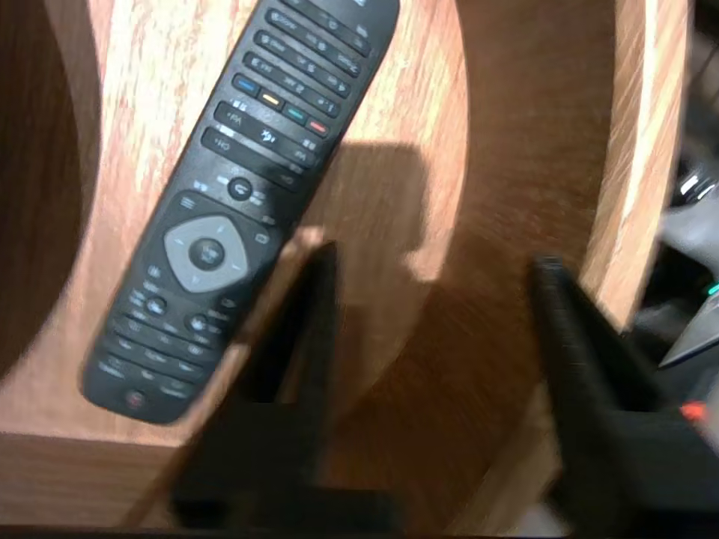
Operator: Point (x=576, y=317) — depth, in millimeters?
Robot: Roughly 110 mm.
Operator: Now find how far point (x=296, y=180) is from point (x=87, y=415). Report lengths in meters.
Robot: Roughly 0.151 m.
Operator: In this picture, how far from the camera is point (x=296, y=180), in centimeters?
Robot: Roughly 20.7 cm.
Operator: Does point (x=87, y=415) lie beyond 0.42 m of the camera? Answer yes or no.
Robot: No.
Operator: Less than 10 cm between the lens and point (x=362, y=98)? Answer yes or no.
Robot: No.
